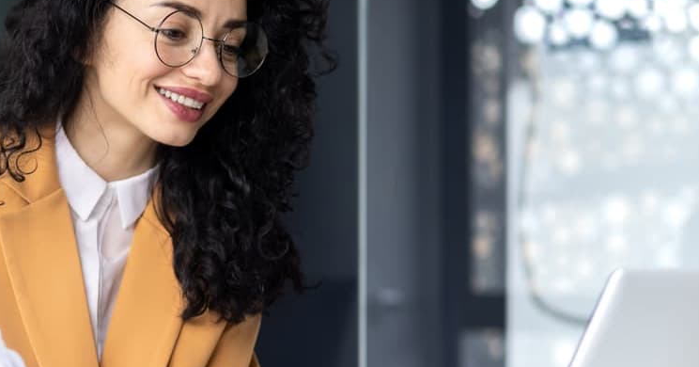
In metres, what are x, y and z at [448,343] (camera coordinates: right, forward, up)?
(0.26, 3.41, -0.42)

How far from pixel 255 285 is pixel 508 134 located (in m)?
1.55

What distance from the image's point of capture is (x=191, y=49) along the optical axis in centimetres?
176

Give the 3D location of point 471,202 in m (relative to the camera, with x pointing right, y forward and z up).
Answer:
(0.31, 3.38, -0.05)

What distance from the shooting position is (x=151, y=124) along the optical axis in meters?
1.75

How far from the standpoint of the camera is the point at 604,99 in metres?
3.11

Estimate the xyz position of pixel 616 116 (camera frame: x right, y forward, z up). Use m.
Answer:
(0.62, 3.08, 0.16)

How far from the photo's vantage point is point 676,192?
293cm

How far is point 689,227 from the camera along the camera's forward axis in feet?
9.47

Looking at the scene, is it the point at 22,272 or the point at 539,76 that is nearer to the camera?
the point at 22,272

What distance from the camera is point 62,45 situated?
1844 mm

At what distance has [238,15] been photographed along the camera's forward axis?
5.96 ft

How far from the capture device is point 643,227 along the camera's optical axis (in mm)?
2988

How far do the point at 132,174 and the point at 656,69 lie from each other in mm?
1518

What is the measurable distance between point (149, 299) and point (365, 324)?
5.11ft

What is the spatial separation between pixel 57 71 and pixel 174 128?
23 centimetres

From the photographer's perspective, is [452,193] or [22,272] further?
[452,193]

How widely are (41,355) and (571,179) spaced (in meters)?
1.79

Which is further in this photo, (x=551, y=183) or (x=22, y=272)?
(x=551, y=183)

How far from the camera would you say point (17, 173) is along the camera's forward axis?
1718 millimetres

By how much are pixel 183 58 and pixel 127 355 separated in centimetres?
41
